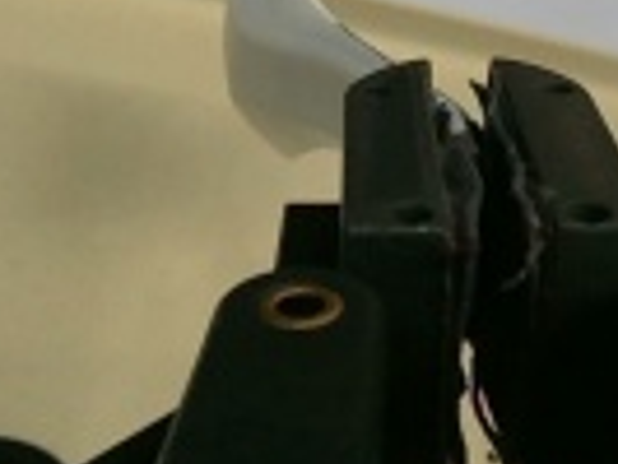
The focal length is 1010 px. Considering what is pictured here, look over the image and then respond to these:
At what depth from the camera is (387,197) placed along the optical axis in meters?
0.08

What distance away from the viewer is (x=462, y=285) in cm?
8.3

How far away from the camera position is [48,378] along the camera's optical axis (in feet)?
0.65

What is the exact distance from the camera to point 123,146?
0.24m

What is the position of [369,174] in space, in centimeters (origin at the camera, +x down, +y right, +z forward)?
(-0.5, 0.5, 8.7)

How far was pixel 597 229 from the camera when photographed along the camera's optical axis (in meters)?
0.08

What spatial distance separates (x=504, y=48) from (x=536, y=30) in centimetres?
4.3

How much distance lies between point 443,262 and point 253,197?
174mm

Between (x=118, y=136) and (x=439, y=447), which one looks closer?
(x=439, y=447)

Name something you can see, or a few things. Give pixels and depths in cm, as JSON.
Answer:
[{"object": "pale spoon bowl", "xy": [290, 34], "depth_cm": 16.4}]

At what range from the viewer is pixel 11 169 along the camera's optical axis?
0.23 m

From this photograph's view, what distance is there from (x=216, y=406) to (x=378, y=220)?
2.2cm

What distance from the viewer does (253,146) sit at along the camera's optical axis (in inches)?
10.28

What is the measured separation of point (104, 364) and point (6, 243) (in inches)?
1.31

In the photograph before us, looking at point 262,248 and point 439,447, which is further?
point 262,248

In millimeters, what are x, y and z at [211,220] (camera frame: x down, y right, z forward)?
(-3, -22, 240)

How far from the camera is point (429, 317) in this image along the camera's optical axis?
0.08 metres

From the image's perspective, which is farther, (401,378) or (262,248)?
(262,248)
